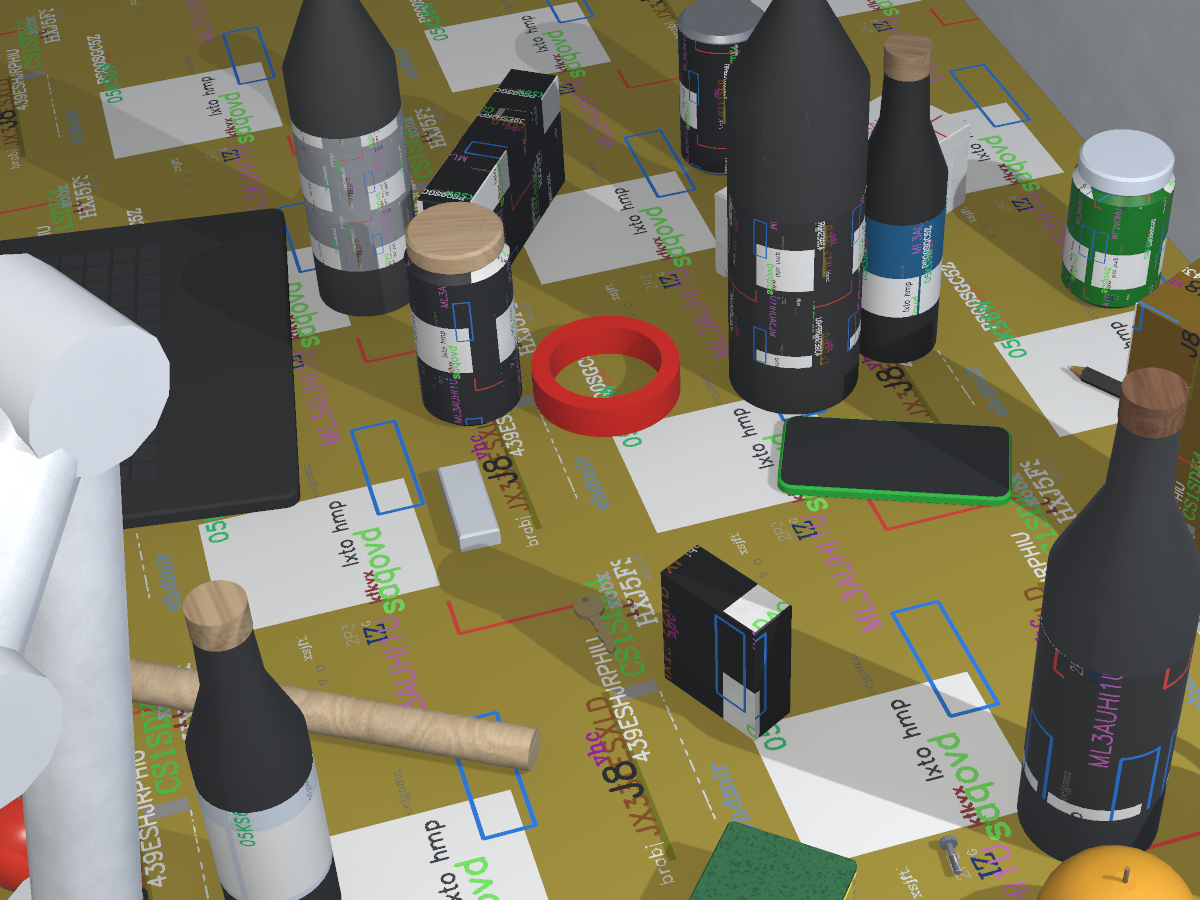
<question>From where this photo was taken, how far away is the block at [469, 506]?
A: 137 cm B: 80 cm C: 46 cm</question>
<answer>A: 137 cm</answer>
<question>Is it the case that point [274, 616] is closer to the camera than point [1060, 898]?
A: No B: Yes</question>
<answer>A: No</answer>
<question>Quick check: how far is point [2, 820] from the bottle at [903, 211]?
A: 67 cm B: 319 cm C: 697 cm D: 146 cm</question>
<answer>A: 67 cm</answer>
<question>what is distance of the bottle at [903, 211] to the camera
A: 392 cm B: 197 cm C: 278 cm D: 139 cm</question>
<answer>D: 139 cm</answer>
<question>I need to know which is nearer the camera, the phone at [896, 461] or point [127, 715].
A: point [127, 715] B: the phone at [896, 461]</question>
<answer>A: point [127, 715]</answer>
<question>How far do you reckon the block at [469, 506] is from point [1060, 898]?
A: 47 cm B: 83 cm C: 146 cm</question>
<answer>A: 47 cm</answer>
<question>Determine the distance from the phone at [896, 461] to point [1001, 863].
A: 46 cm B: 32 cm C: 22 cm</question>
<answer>B: 32 cm</answer>
